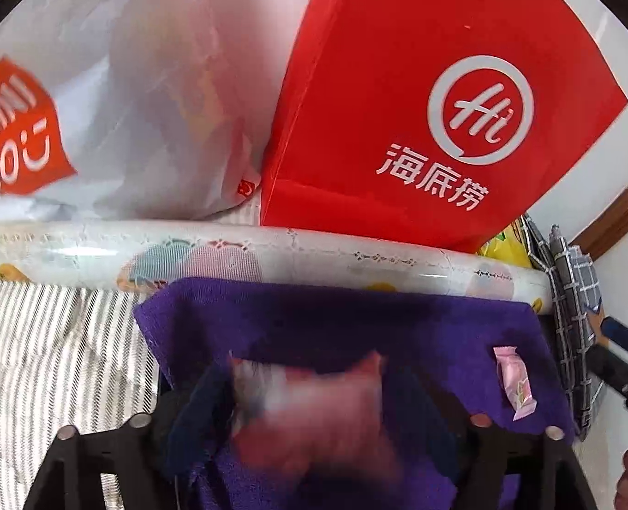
Prompt: What's the depth to the spot at (386, 80)?
[a] 13.3 cm
[b] 6.5 cm
Response: a

Prompt: Estimate the distance from the camera to the spot at (412, 493).
[a] 12.0 cm
[b] 19.2 cm
Response: a

Prompt: Which sits closer to the camera, the spot at (457, 325) or the white plastic bag at (122, 97), in this frame?
[a] the spot at (457, 325)
[b] the white plastic bag at (122, 97)
Response: b

Prompt: Is the spot at (365, 347) nearer the camera than the spot at (208, 487), or is it the reverse?
[a] the spot at (365, 347)
[b] the spot at (208, 487)
Response: b

Prompt: Tell me the distance from the viewpoint to the spot at (517, 393).
[a] 10.8 cm
[b] 17.2 cm
[c] 4.3 cm
[d] 6.8 cm
Response: b

Prompt: Please give distance of the spot at (220, 68) from the white plastic bag at (122, 97).
[a] 16.8 cm
[b] 3.7 cm
[c] 1.8 cm
[d] 7.9 cm
Response: d

Prompt: Depth to the spot at (220, 68), please.
[a] 14.6 cm
[b] 48.7 cm
[c] 26.7 cm
Response: a

Prompt: What's the 3D distance the spot at (208, 487) to the spot at (517, 393)?
[a] 23.7 cm
[b] 42.5 cm
[c] 13.2 cm
[d] 7.4 cm
Response: a

